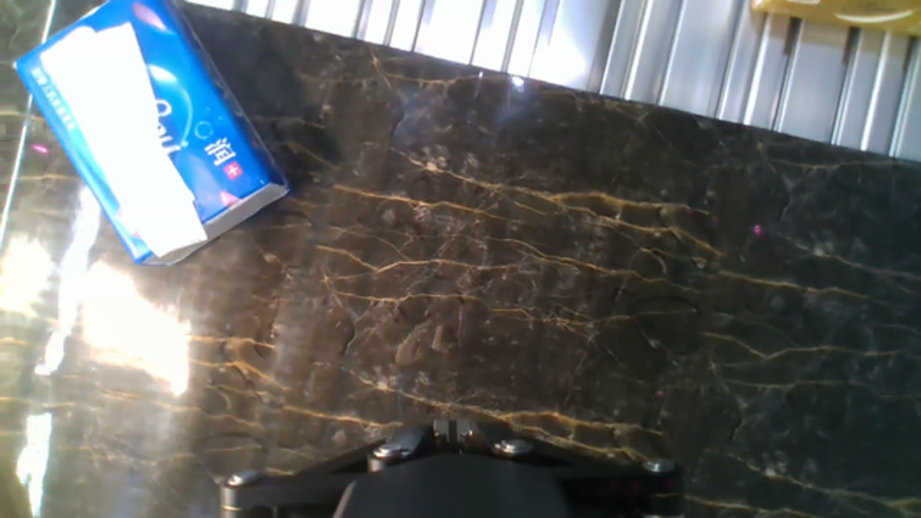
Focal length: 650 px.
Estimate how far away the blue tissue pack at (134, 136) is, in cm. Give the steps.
Actual size ~ 9.7 cm
Edge pixels: (78, 172), (223, 81)
Apparent size = sqrt((223 - 78)**2 + (172 - 81)**2) = 171 px
Distance from the camera = focal length * actual size / apparent size = 650 * 9.7 / 171 = 36.9 cm
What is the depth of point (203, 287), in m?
0.42
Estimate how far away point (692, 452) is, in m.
0.42
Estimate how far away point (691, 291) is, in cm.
42.4
